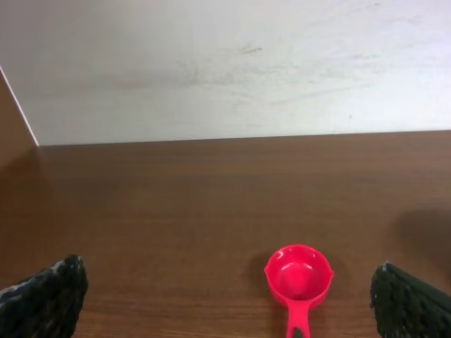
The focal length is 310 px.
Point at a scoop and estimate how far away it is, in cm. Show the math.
Position in the image: (300, 272)
Edge pixels: (276, 299), (330, 280)
Span in pixels = sqrt((330 - 276)**2 + (299 - 280)**2) = 57 px
Actual span ~ 5.2 cm
Distance from the camera = focal length * actual span / span in pixels = 310 * 5.2 / 57 = 28.3 cm
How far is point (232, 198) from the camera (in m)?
0.442
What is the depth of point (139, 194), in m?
0.473
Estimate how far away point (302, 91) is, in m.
0.579
